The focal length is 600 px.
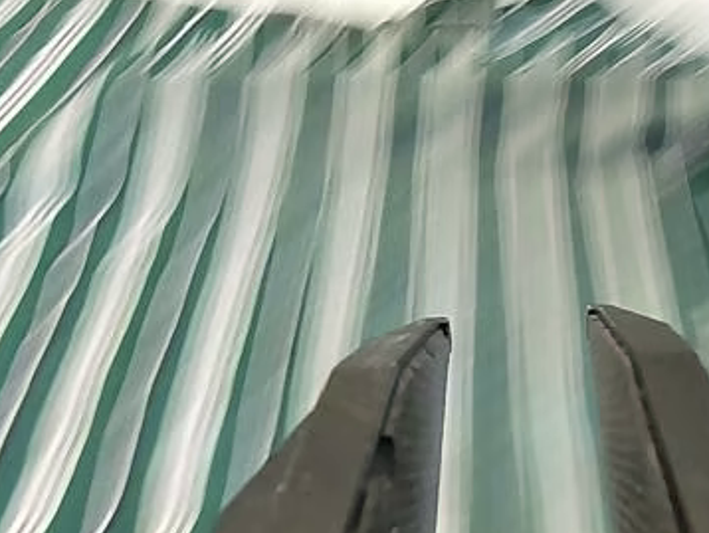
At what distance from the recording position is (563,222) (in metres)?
0.242

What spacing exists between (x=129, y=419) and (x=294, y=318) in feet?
0.201

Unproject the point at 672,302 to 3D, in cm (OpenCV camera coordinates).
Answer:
(12.4, 1.4, 21.8)

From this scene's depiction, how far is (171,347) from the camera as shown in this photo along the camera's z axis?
22.1 cm

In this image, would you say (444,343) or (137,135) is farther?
(137,135)

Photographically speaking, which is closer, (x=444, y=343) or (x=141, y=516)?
(x=444, y=343)

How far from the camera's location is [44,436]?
20.4cm

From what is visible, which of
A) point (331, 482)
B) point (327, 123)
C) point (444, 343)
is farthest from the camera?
point (327, 123)

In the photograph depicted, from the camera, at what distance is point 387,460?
6.2cm

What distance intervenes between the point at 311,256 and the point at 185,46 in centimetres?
13.6

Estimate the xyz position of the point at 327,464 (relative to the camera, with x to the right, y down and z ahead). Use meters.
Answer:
(-0.003, 0.020, 0.062)

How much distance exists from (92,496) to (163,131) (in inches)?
6.09

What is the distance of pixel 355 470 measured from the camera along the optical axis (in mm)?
60

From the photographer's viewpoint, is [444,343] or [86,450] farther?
[86,450]

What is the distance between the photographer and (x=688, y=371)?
64 mm

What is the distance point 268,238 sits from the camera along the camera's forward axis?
0.247m

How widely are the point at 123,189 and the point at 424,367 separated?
216mm

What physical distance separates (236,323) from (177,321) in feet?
0.067

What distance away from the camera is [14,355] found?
22.1cm

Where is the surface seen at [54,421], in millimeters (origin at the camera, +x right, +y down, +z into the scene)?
(-93, 49, 207)

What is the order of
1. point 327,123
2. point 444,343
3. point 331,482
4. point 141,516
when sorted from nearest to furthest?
point 331,482 → point 444,343 → point 141,516 → point 327,123

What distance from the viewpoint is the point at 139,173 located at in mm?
269

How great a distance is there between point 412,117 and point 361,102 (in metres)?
0.025
